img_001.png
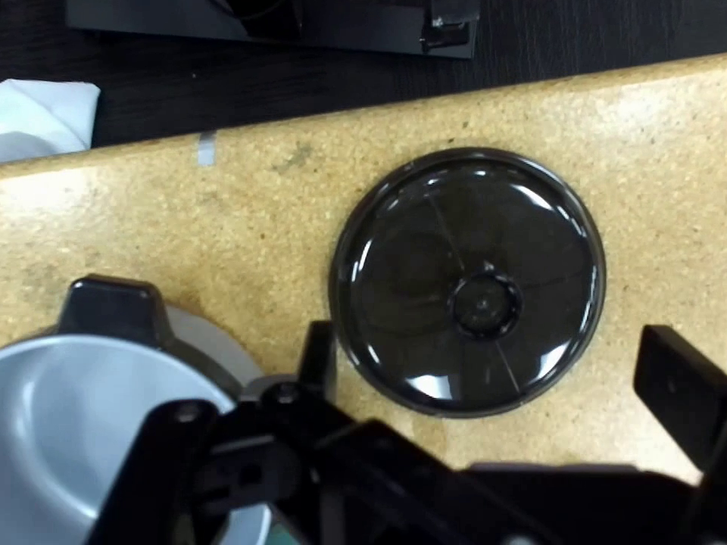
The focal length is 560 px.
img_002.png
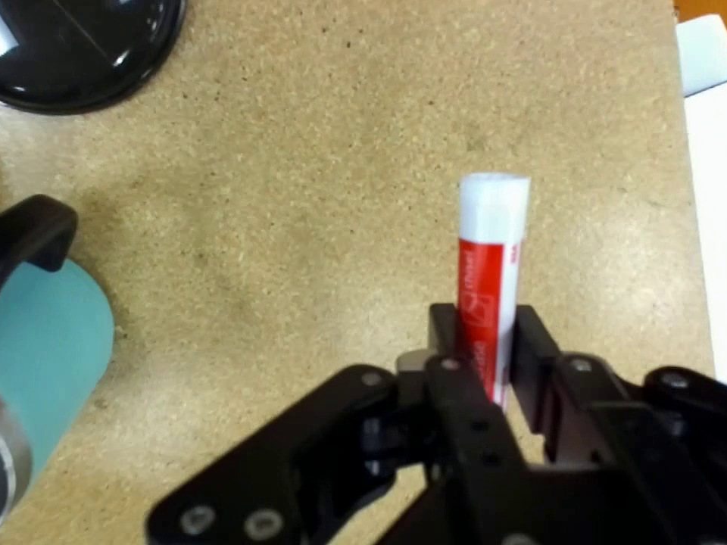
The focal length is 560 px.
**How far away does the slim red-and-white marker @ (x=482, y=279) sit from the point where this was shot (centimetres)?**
About 14.8cm

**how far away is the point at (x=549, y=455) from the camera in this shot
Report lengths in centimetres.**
About 13.1cm

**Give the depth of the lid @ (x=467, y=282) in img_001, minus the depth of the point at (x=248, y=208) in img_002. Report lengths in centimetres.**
-3.8cm

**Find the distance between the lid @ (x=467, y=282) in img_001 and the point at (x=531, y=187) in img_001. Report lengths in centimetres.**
About 4.9cm

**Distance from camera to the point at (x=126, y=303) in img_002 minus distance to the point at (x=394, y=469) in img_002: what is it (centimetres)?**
About 17.1cm

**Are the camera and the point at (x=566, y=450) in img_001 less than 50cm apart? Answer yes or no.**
Yes

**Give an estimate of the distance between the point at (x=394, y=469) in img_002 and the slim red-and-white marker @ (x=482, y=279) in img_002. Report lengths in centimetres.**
About 5.5cm

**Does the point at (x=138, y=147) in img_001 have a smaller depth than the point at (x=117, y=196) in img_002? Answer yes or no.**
Yes

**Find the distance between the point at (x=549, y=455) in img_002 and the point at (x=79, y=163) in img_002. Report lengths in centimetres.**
About 24.2cm

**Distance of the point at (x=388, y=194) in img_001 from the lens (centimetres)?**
About 23.6cm

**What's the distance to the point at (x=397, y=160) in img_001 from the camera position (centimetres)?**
About 24.0cm

